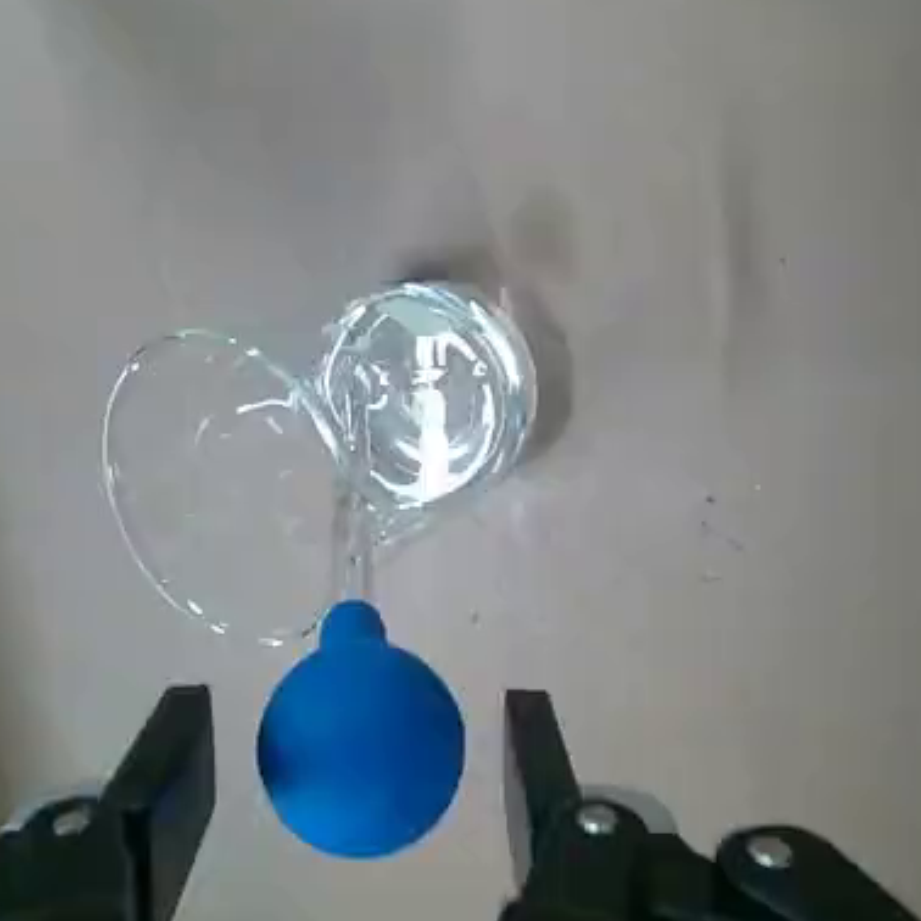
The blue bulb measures 3.3 cm across.
